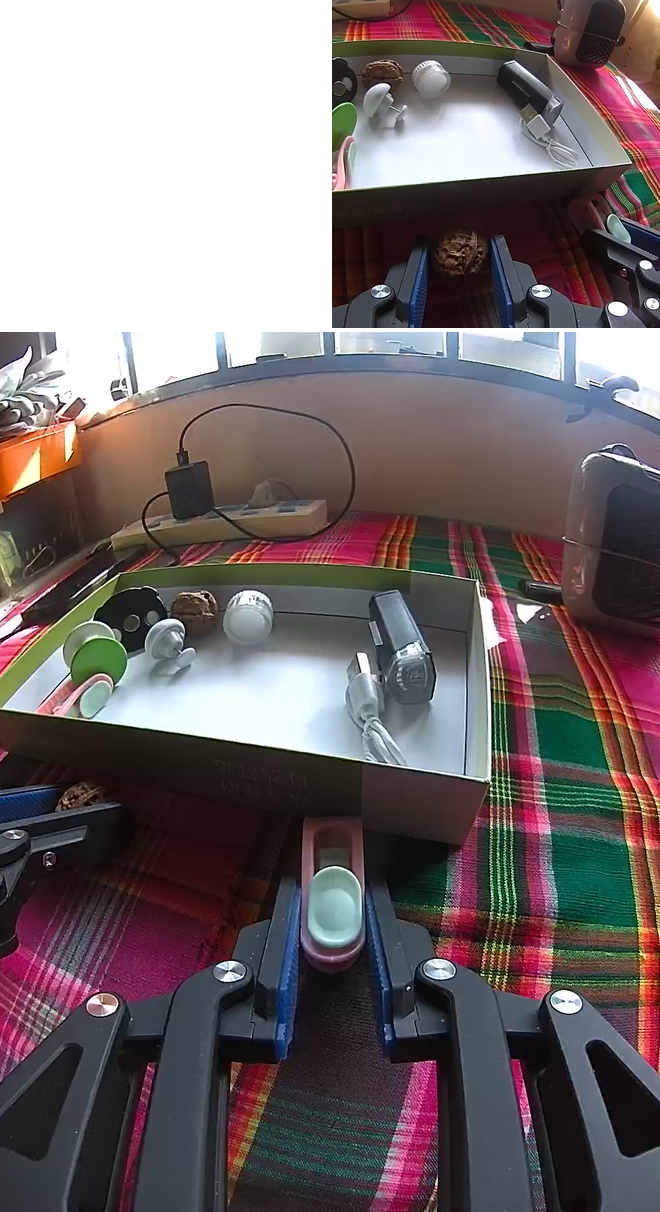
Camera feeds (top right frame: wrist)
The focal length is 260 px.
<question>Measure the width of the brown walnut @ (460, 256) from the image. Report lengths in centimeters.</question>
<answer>Just about 2.4 cm.</answer>
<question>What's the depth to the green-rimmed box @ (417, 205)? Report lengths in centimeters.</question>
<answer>Maybe 12.2 cm.</answer>
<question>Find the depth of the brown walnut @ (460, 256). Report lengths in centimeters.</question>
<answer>About 10.6 cm.</answer>
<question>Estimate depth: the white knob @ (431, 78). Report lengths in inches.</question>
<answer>The camera is 7.2 in from the white knob @ (431, 78).</answer>
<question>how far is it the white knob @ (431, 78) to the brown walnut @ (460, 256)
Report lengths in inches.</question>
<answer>Somewhere around 5.3 in.</answer>
